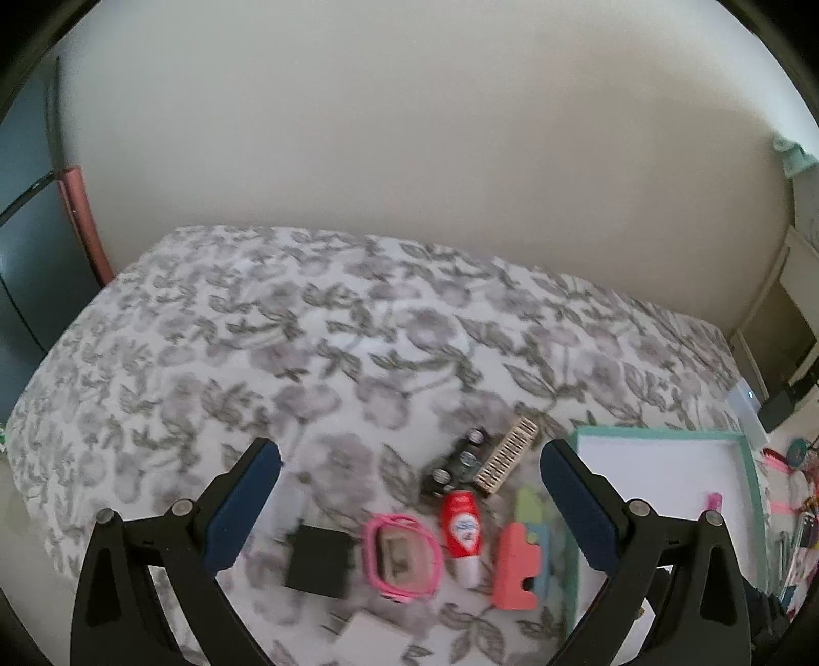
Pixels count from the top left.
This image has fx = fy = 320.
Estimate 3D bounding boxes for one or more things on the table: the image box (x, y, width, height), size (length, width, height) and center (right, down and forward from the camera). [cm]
pink hair tie: [362, 514, 81, 88], [5.7, 4.9, 4.5], [-0.5, 15.2, 16.9] cm
red glue bottle: [441, 490, 40, 98], [7.5, 2.6, 1.8], [3.8, 15.1, 19.1] cm
black toy car: [420, 428, 71, 70], [6.7, 2.7, 3.2], [3.8, 10.5, 22.7] cm

